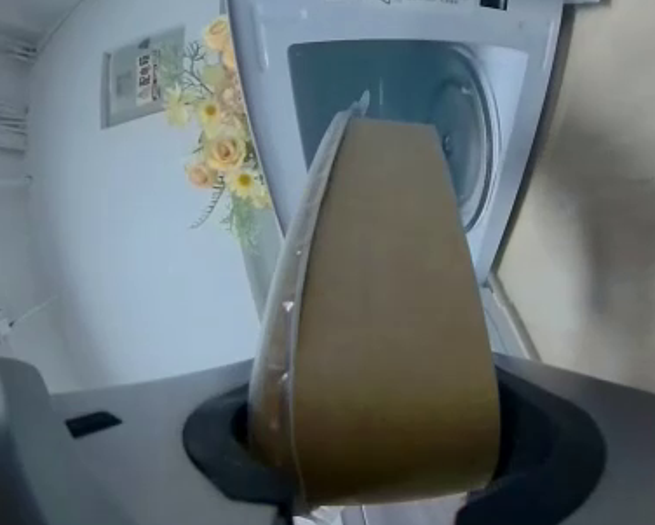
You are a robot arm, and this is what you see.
| which nearer the surface at [237, 260] or the surface at [354, 2] | surface at [354, 2] |
| depth at the surface at [579, 46] (m) | 0.098 |
| the surface at [173, 208] z-depth (m) | 1.287 |
| more distant of the surface at [561, 264] / the surface at [164, 124] | surface at [164, 124] |
| the surface at [220, 255] distance from viewpoint (m) | 1.343 |
| line length the surface at [220, 255] to the surface at [173, 208] (m) | 0.341 |
| Euclidean distance the surface at [164, 124] to the surface at [561, 264] (m) | 1.594 |
